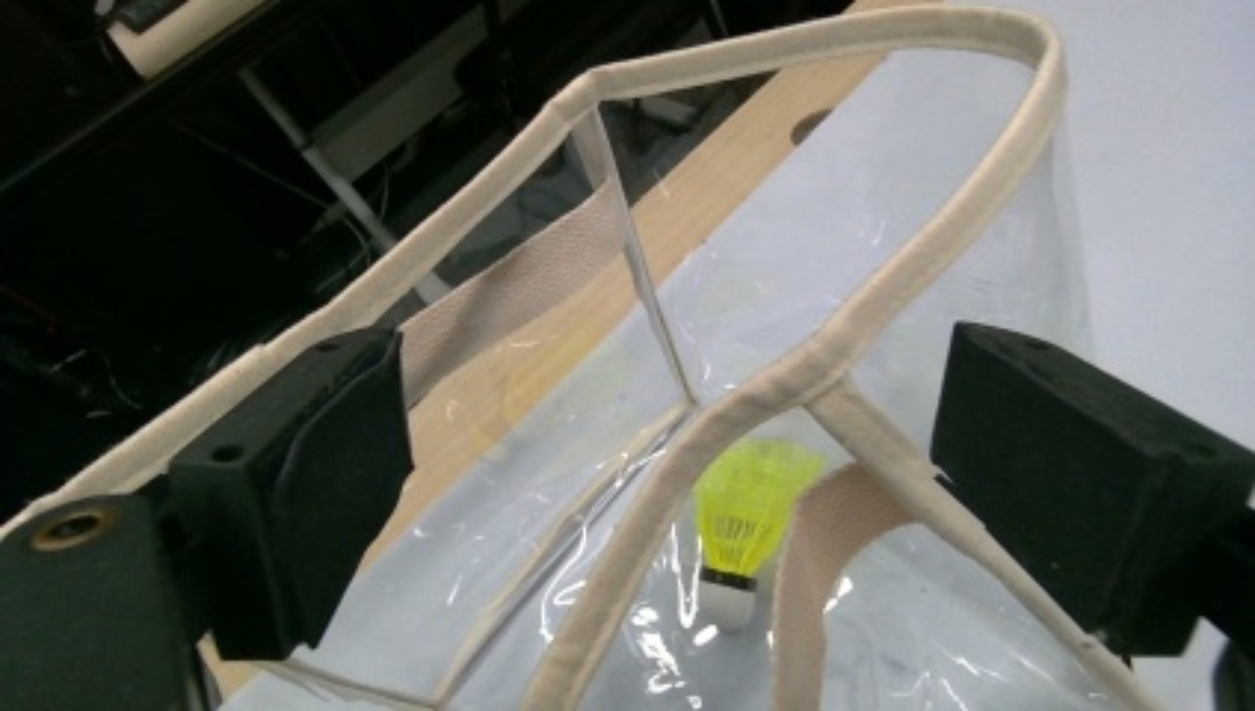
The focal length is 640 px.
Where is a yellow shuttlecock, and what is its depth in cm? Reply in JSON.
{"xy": [759, 475], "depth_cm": 29.4}
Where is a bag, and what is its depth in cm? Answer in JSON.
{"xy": [587, 392], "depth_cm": 38.3}
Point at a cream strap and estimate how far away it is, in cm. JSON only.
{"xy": [1004, 34], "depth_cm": 14.9}
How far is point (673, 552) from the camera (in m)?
0.307
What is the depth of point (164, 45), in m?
0.942
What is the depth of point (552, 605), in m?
0.312
